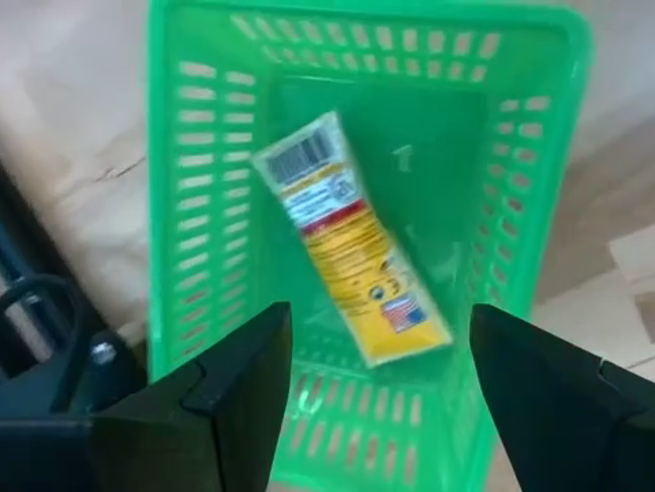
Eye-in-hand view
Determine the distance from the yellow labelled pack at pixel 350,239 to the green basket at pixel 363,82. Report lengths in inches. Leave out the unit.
2.3
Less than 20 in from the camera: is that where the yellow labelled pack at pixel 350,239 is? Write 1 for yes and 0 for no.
1
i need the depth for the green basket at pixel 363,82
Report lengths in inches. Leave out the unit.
6.5
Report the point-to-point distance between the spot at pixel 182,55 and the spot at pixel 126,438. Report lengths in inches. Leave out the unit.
4.6
